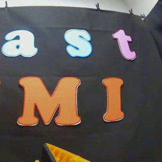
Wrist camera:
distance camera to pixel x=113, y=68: 100.0 cm
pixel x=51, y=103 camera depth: 78.0 cm
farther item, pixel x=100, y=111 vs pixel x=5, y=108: Pixel x=100, y=111
